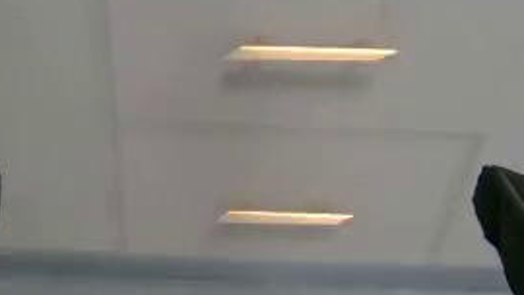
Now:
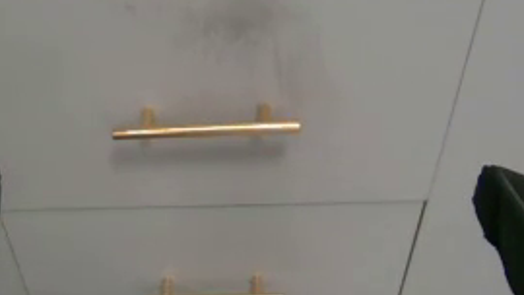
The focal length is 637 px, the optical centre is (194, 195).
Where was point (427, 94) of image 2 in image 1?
[494, 34]
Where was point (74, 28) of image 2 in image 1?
out of view
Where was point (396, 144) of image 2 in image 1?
[462, 79]
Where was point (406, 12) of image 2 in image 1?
out of view
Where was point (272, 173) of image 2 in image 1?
[354, 100]
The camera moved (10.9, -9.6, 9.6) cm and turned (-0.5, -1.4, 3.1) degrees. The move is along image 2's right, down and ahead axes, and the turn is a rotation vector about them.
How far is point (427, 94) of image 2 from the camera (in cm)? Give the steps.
In image 1: (494, 34)
Lens distortion: small
With the camera's turn undone = (494, 34) rotated by (0.5, 1.4, -3.1) degrees = (504, 9)
Parallax in y = 9 - 94 = -85 px
Pixels from centre = 9 - 195 = -186 px
Depth = (focal length × move down - pixels from centre × move ahead) / parallax = (637 × (-9.6) - (-186) × 9.6) / (-85) = (-6115.2 - (-1785.6)) / (-85) = -4329.6 / (-85) = 50.9 cm
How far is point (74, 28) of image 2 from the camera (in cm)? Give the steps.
In image 1: out of view, so can't triangulate
Depth by eye ≈ 45.7 cm
